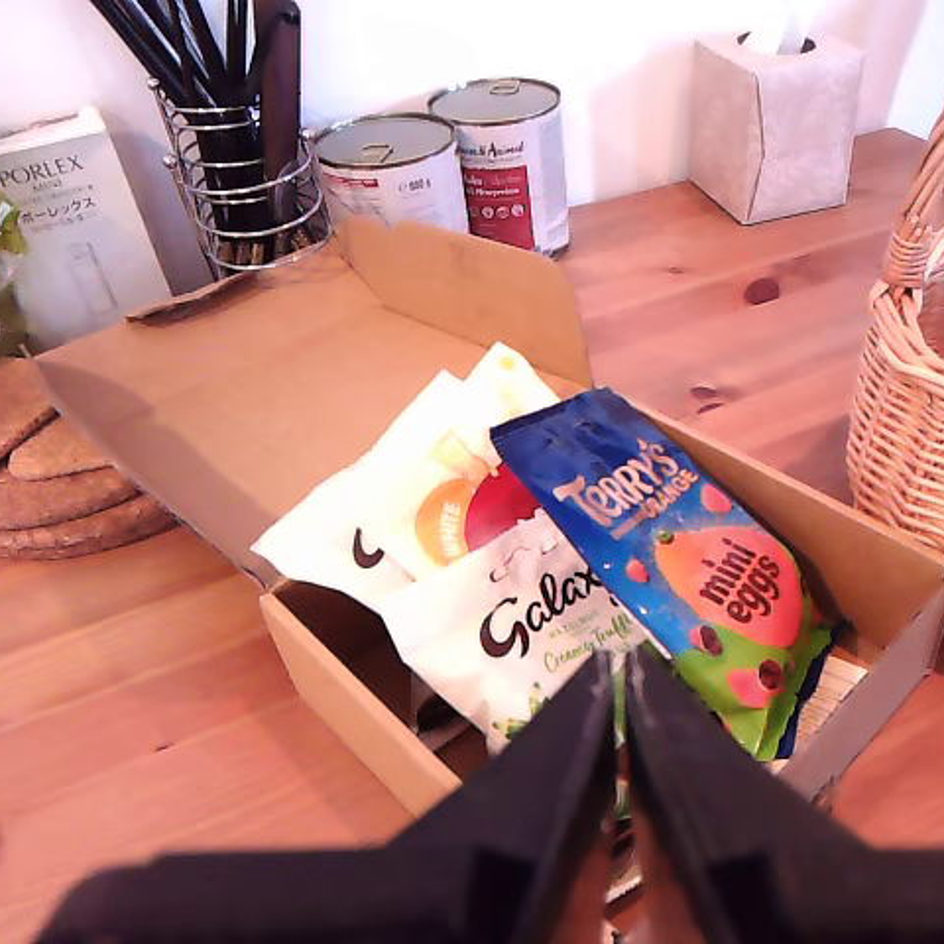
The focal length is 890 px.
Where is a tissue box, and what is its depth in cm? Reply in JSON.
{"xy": [775, 124], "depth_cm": 70.7}
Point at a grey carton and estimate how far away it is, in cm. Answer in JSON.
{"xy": [63, 217], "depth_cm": 57.1}
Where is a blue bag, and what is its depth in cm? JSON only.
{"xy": [681, 559], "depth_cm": 35.7}
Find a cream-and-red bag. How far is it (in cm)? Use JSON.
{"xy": [445, 494], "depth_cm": 37.5}
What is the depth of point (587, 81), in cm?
75.3
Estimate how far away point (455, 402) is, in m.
0.404
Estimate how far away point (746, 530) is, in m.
0.385
